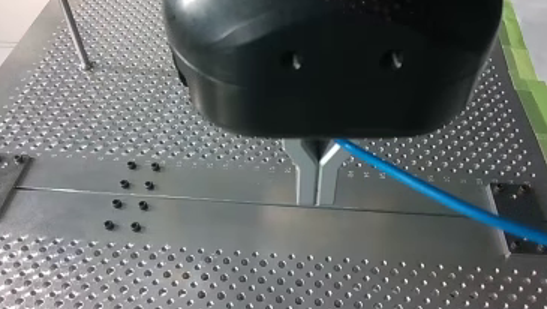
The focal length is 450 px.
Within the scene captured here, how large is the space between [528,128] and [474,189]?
0.497ft

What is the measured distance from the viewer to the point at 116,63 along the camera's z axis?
0.721 metres

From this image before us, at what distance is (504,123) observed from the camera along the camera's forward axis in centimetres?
63.7

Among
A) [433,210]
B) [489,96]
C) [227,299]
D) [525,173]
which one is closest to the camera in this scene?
[227,299]

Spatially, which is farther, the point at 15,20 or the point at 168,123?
the point at 15,20

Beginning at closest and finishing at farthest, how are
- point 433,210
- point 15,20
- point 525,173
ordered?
point 433,210 → point 525,173 → point 15,20

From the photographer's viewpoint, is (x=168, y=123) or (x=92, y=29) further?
(x=92, y=29)

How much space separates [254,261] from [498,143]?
0.370 metres

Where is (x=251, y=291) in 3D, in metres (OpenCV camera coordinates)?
(-0.023, 0.142, 0.466)

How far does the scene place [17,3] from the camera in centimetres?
171.8

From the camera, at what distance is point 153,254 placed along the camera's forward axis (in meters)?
0.496

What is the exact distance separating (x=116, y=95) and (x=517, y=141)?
0.566 meters

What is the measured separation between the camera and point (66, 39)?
30.05 inches

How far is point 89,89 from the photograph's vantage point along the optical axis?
68.0 centimetres

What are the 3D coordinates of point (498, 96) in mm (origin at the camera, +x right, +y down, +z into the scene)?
(333, -85, 675)

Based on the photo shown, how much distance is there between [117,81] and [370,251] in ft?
1.468

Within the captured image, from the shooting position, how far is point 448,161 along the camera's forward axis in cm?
59.0

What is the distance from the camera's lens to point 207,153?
1.953ft

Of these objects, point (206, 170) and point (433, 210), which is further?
point (206, 170)

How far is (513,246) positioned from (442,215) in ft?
0.263

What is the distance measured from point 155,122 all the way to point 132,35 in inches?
8.62

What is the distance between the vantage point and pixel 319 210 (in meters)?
0.535

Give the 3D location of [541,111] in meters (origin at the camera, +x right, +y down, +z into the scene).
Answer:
(0.386, -0.061, 0.653)
